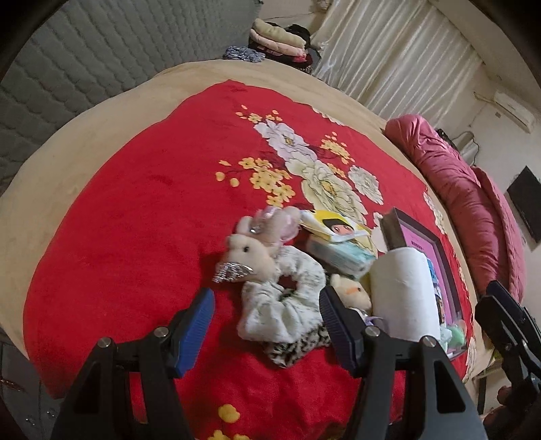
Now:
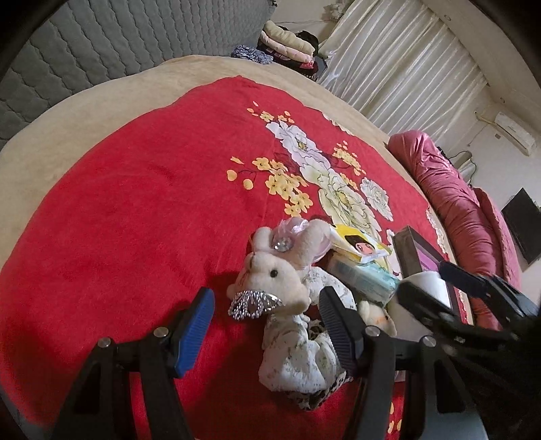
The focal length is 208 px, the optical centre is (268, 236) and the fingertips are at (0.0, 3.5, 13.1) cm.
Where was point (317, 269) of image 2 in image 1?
[289, 247]
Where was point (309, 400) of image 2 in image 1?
[285, 358]
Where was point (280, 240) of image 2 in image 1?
[255, 224]
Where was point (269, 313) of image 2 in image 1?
[245, 280]
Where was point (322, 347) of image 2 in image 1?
[286, 306]
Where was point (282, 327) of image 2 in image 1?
[254, 290]
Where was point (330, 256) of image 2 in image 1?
[305, 237]
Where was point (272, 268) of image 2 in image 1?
[245, 245]
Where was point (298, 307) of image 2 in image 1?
[266, 275]
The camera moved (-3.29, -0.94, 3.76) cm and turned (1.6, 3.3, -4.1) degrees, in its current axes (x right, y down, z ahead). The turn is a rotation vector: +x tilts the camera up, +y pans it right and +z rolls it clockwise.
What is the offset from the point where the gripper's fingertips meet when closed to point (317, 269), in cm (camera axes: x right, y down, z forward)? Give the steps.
Match in image 1: (289, 247)
Lens distortion: small
Without the rotation = (289, 247) rotated by (-1.6, -3.3, 4.1) degrees = (276, 254)
Disparity in x = 276 - 317 = -41 px
Pixels from centre = 276 - 268 = 8 px
Depth = (focal length · move right - pixels from centre · move ahead) / disparity = (208 · (-3.29) - 8 · 3.76) / (-41) = (-684.32 - 30.08) / (-41) = -714.4 / (-41) = 17.4 cm
Right of the camera = (x - centre x) · depth / focal length = (317 - 268) · 17.4 / 208 = 4.1 cm
Down from the camera = (y - centre y) · depth / focal length = (269 - 236) · 17.4 / 208 = 2.8 cm
Offset = (right, down, depth) - fingertips = (4.1, 2.8, 17.4) - (0.0, 3.5, 13.1) = (4.1, -0.7, 4.3) cm
Would the fingertips close on that exact spot? no
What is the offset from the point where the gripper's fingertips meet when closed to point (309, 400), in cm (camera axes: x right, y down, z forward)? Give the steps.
Match in image 1: (285, 358)
Lens distortion: too large to triangulate
Estimated depth ≈ 11.1 cm
Right of the camera ≈ 2.9 cm
Down from the camera ≈ 11.6 cm
Offset = (right, down, depth) - fingertips = (2.9, 11.6, 11.1) - (0.0, 3.5, 13.1) = (2.9, 8.1, -2.0) cm
Would the fingertips close on that exact spot? no
